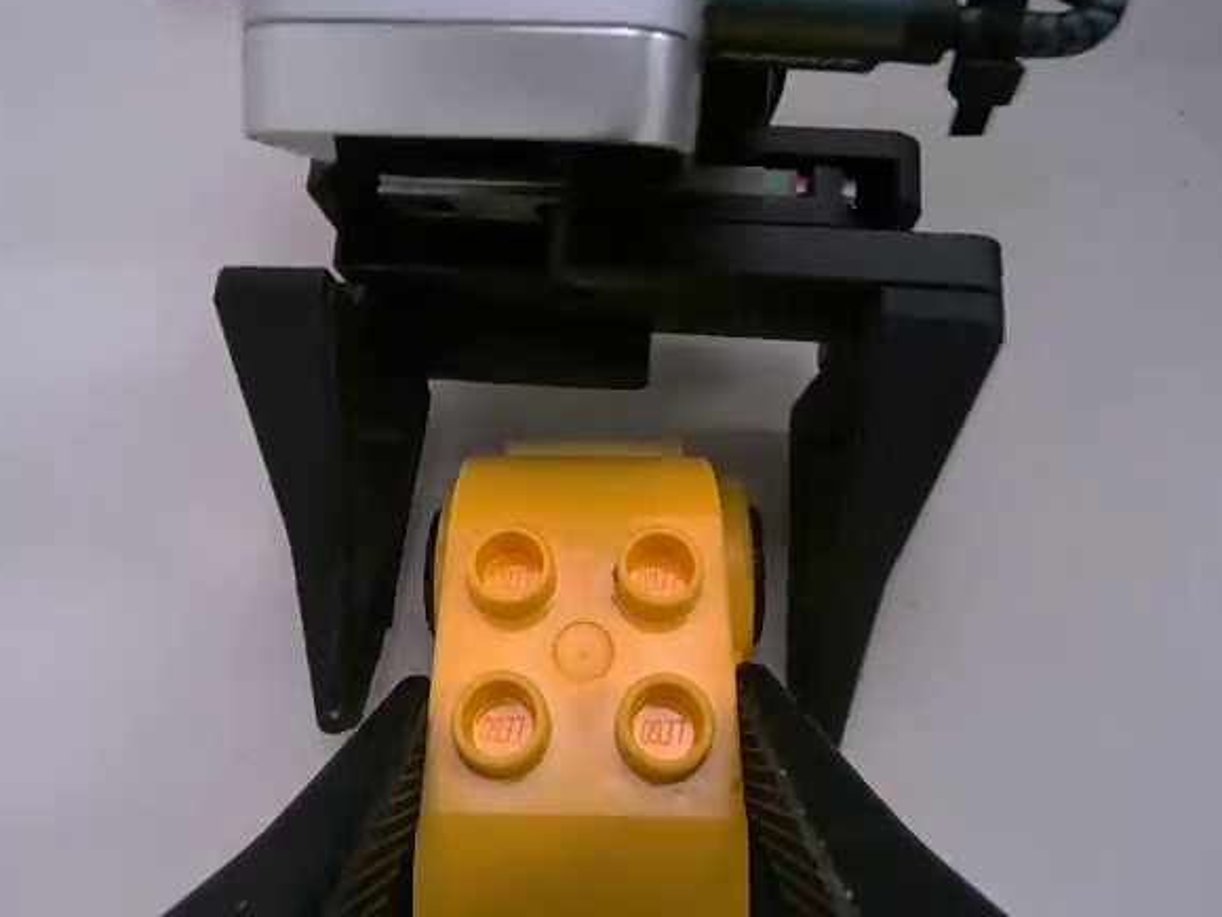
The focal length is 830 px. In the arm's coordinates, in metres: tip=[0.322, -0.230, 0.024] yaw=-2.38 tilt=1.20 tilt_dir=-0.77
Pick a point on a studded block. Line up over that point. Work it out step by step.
Studded block: at (584, 644)
Going straight down, the gripper lands at: (582, 717)
Offset right in the image ~ 0.001 m
Offset up in the image ~ 0.003 m
Image right, in the arm's axes = (cos(yaw), sin(yaw)) = (cos(-2.38), sin(-2.38)) = (-0.724, -0.690)
Image up, in the arm's axes = (-sin(yaw), cos(yaw)) = (0.690, -0.724)
Move = offset right * image right + offset up * image up = 0.001 * (-0.724, -0.690) + 0.003 * (0.690, -0.724) = (0.001, -0.003) m
New position = tip + move = (0.322, -0.230) + (0.001, -0.003) = (0.323, -0.233) m
Length of the move = sqrt(0.001**2 + (-0.003)**2) = 0.003 m
Lined up before the move (within 0.02 m)? 0.003 < 0.02, so yes
